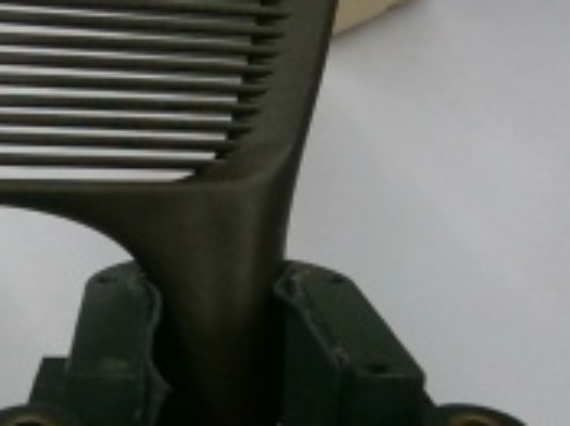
nearer the camera? the spot at (552, 125) or the spot at (164, 138)
the spot at (164, 138)
please estimate depth for the spot at (255, 401)
86 mm
Could you estimate how far the spot at (385, 245) is from the camera?
241 mm
what's the real distance the spot at (37, 50) to the spot at (164, 138)
20 mm
The spot at (385, 245) and the spot at (164, 86): distance?
163 mm
How far do you reckon the spot at (255, 401) is from the spot at (470, 326)?
158 mm
Is the spot at (470, 326) or is the spot at (164, 86) the farther one from the camera?
the spot at (470, 326)
Guess how far the spot at (37, 50) is from the lens.
88 mm
